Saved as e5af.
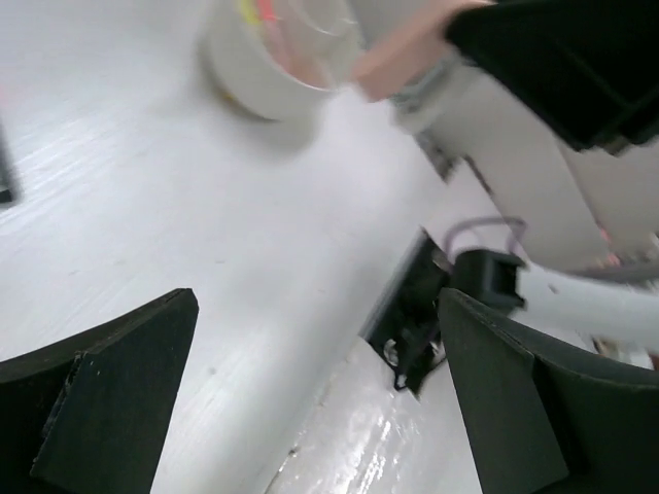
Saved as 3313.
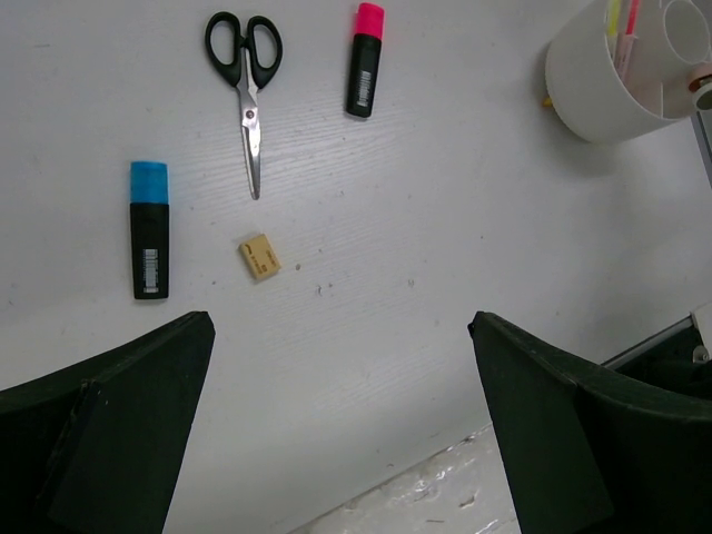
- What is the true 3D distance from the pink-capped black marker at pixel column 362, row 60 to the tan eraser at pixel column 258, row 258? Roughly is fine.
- roughly 0.20 m
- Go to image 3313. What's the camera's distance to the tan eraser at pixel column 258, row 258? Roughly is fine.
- roughly 0.35 m
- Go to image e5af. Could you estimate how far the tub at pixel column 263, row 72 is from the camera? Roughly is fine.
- roughly 0.37 m
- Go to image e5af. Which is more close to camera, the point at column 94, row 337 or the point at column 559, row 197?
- the point at column 94, row 337
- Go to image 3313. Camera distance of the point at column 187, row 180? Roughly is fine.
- roughly 0.35 m
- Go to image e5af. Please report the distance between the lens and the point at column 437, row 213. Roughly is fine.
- roughly 0.62 m
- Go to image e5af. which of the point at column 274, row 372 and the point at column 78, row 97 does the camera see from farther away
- the point at column 274, row 372
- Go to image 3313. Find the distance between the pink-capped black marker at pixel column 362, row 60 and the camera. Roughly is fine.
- roughly 0.40 m
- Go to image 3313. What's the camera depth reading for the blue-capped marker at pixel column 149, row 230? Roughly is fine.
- roughly 0.32 m
